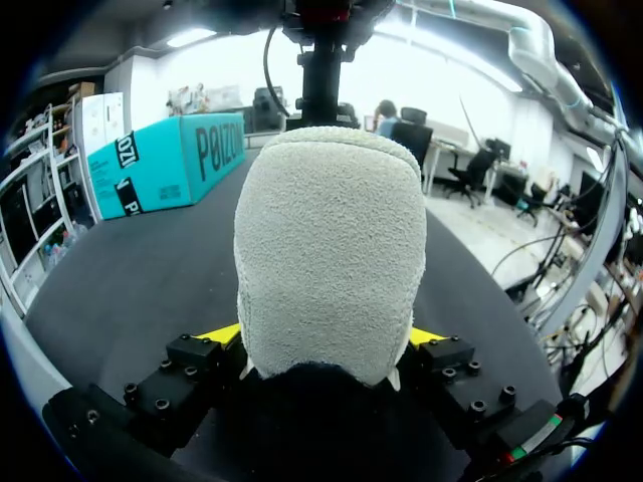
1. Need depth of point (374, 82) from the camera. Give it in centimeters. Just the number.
236.3
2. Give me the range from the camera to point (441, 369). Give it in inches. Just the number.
2.3
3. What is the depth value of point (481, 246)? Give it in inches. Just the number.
65.1
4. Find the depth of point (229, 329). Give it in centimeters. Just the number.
9.1
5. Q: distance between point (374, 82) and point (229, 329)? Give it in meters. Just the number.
3.433
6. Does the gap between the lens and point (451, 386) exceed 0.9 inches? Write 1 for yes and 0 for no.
1
